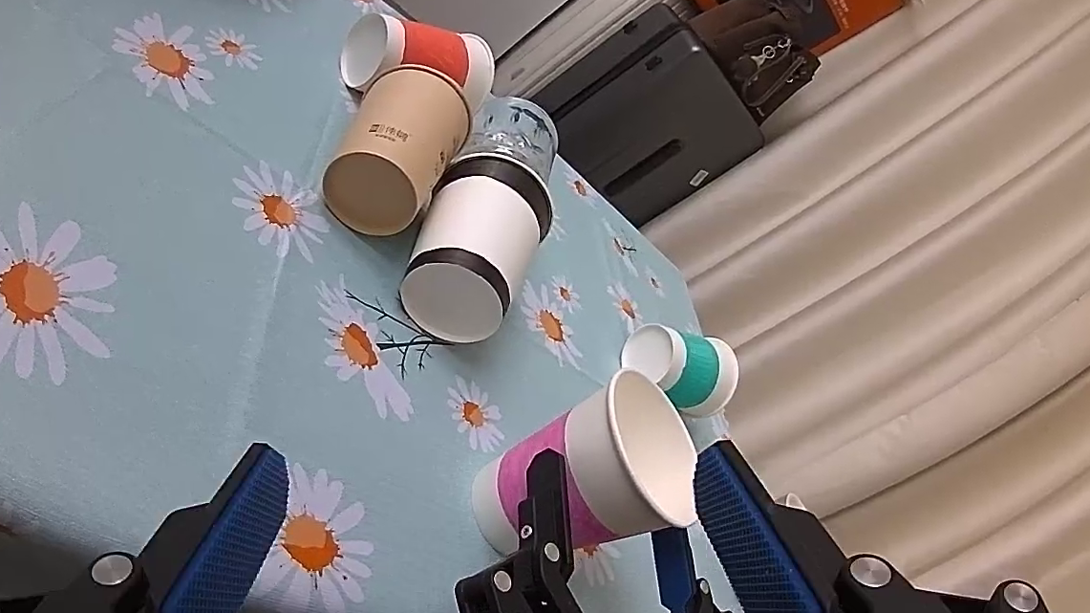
Question: Is the x-value of the pink-sleeved paper cup at [627, 447] larger than that of the red-sleeved cup at [383, 40] in the image?
(A) yes
(B) no
Answer: A

Question: A list of the two items meant to run from right to left was accidentally written left to right. Which item heads that mistaken list, the red-sleeved cup at [383, 40] or the pink-sleeved paper cup at [627, 447]?
(A) the red-sleeved cup
(B) the pink-sleeved paper cup
Answer: A

Question: If I tell someone to run a cable straight from the camera to one object, which needs less cable, the red-sleeved cup at [383, 40] or the pink-sleeved paper cup at [627, 447]?
(A) the pink-sleeved paper cup
(B) the red-sleeved cup
Answer: A

Question: With x counting up from the image's left edge, would assigning the teal-sleeved cup at [691, 369]'s x to the tan cup at [409, 127] by mistake give an x that is too large or too small?
(A) too small
(B) too large
Answer: B

Question: If the tan cup at [409, 127] and the teal-sleeved cup at [691, 369] were lined up directly in front of the lens without changing how far each is from it, which would stay fully visible, the tan cup at [409, 127] or the teal-sleeved cup at [691, 369]?
(A) the tan cup
(B) the teal-sleeved cup
Answer: A

